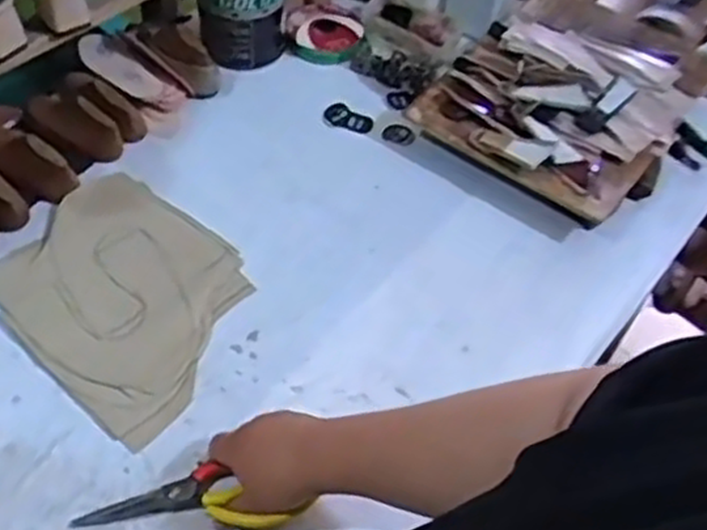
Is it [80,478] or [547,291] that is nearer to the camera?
[80,478]

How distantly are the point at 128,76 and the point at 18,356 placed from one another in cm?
38.7

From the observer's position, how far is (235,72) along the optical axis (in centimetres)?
108.4

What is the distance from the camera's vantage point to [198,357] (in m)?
0.825

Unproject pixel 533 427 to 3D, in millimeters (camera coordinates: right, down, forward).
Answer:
(119, 107, 569)

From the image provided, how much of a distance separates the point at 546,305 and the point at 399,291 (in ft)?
0.521

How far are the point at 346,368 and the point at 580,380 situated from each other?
32.8cm

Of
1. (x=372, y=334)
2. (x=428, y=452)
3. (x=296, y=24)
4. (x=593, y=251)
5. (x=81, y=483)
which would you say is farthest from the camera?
(x=296, y=24)

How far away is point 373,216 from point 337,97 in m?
0.190

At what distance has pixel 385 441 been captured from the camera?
0.644 metres

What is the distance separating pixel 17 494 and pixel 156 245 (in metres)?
0.289

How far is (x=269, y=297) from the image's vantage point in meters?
0.884

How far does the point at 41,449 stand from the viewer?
0.764 m

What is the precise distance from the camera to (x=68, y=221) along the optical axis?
91.7cm

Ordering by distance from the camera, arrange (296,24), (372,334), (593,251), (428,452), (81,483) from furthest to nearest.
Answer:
(296,24) > (593,251) > (372,334) > (81,483) > (428,452)

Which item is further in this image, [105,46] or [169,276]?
[105,46]

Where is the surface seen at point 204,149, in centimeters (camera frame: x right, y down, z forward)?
(-17.5, -13.6, 101.5)

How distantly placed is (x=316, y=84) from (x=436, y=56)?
0.530 ft

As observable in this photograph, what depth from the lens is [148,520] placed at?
72.6 cm

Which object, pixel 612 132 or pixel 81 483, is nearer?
pixel 81 483

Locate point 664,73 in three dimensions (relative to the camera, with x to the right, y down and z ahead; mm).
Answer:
(388, -238, 1086)

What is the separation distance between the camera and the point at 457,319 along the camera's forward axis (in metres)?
0.907

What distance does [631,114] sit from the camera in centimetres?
102.1
